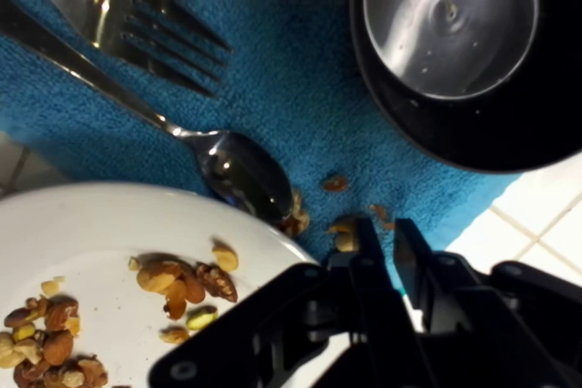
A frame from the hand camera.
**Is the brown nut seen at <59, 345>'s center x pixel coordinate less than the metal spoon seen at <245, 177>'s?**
yes

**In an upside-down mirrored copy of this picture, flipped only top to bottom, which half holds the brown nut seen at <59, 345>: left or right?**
left

